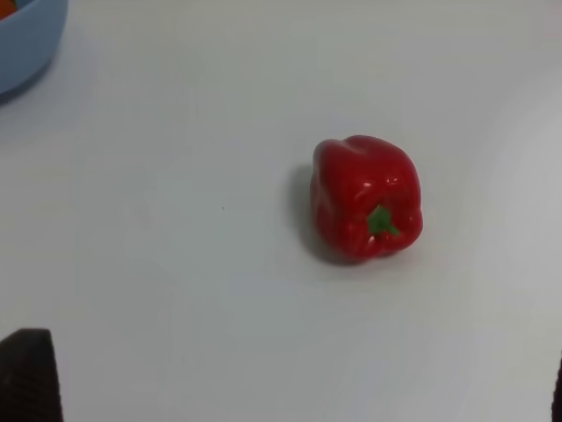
- Estimate the distance from the camera to the surface at (297,118). Measure in inches.
= 21.5
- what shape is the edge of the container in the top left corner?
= Its visible edge is curved.
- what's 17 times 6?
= 17 times 6 is 102.
- Please report the distance between the lens and the surface at (183,1). Measure in inches.
= 25.9
- How far is the bell pepper located at (367,213) from me, looking through this camera? Measure in inches.
= 16.7
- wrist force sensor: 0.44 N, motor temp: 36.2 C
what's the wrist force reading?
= The wrist force reads 0.44 N.
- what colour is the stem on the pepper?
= The stem is green.
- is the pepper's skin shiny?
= Yes, it's glossy.
